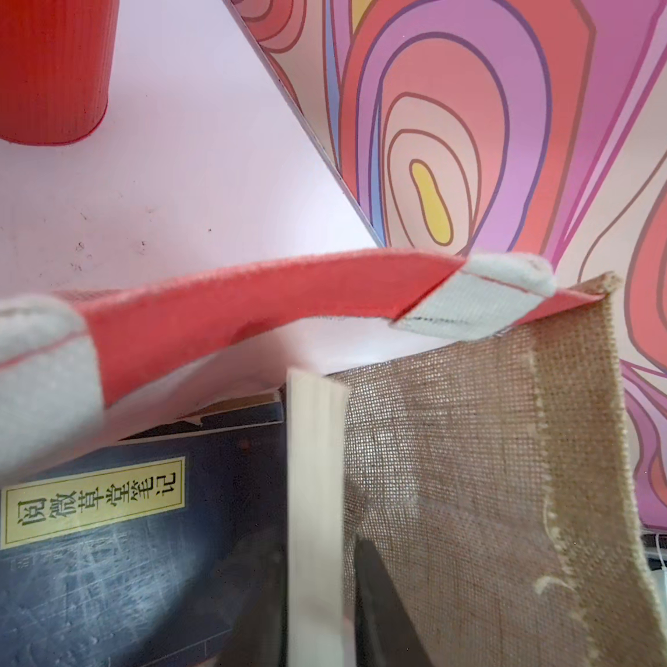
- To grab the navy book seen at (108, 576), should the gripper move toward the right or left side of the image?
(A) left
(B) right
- (A) left
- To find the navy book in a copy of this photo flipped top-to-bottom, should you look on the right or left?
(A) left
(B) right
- (A) left
